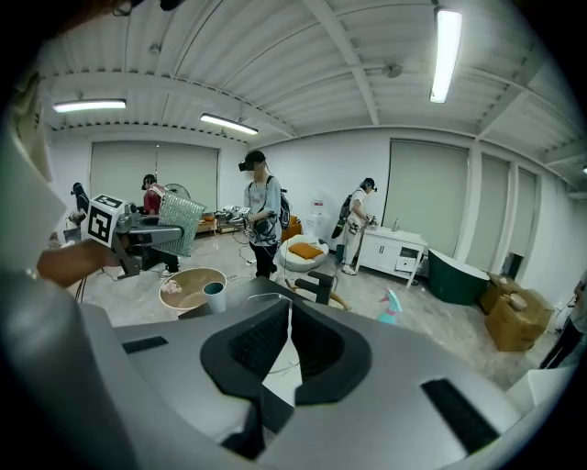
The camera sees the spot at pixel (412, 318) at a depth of 48.9 inches.
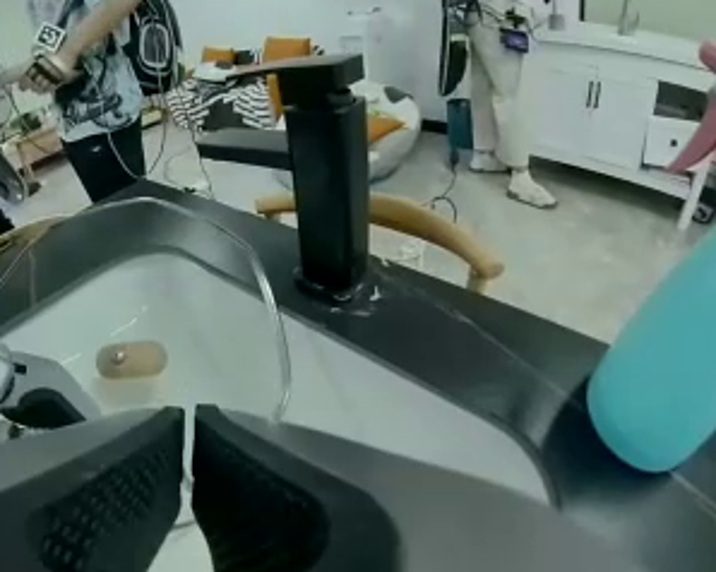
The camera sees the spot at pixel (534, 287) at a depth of 59.9 inches.
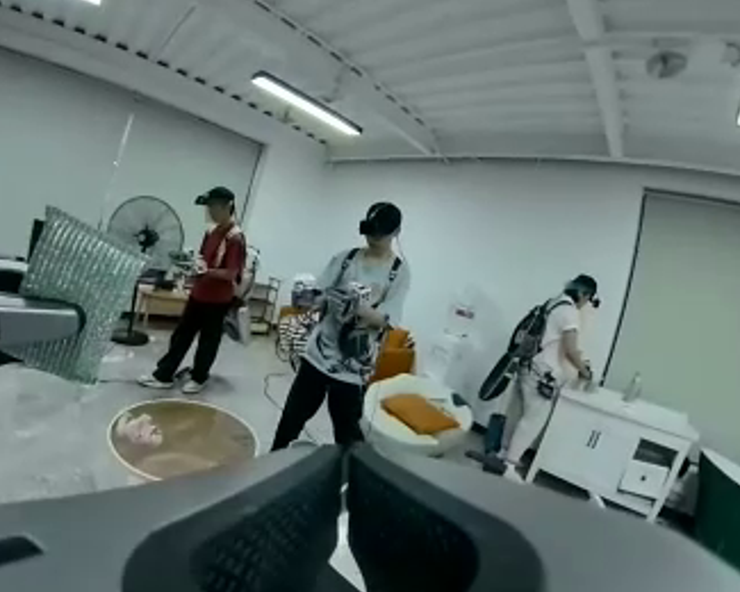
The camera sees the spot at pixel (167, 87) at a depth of 123.7 inches.
